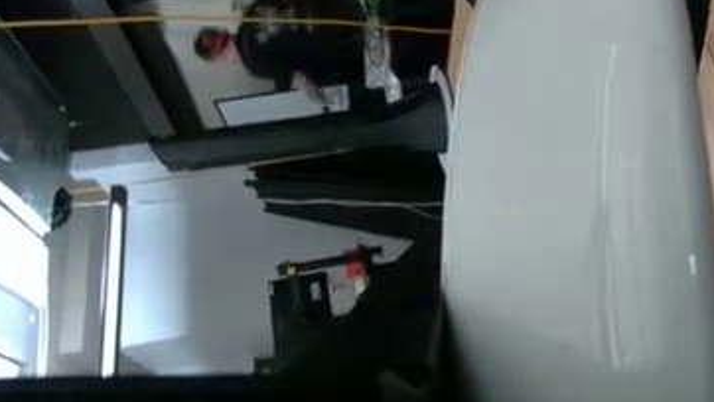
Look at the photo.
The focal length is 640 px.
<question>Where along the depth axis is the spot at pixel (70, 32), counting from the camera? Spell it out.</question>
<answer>Three hundred sixty-two centimetres</answer>
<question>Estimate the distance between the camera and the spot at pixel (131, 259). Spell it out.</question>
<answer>Three hundred ninety-nine centimetres</answer>
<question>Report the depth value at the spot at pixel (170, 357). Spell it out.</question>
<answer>Three hundred eighty-four centimetres</answer>
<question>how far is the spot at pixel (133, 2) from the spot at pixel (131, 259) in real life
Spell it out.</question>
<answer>One hundred forty-eight centimetres</answer>
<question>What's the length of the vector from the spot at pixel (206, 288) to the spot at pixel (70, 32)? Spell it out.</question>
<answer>One hundred sixty-one centimetres</answer>
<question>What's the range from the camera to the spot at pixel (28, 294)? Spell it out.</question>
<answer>Three hundred eighty-four centimetres</answer>
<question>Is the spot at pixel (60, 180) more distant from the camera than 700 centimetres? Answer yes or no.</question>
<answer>No</answer>
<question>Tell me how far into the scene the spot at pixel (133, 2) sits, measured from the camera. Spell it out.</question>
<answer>Three hundred fifty-eight centimetres</answer>
